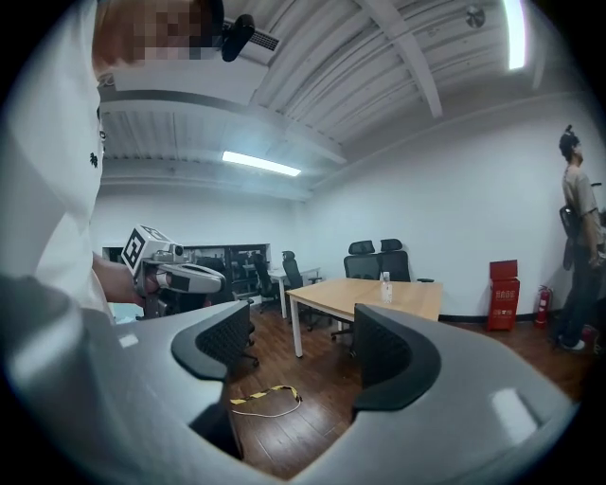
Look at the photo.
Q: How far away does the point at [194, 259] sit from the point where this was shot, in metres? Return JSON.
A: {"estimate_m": 2.202}
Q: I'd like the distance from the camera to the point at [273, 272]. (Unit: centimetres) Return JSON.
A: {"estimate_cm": 233.4}
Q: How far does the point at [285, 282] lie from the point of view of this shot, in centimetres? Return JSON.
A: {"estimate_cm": 197.6}
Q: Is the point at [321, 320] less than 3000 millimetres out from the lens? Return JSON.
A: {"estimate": true}
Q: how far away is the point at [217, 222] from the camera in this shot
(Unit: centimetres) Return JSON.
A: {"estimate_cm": 231.8}
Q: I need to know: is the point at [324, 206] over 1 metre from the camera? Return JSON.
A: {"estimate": true}
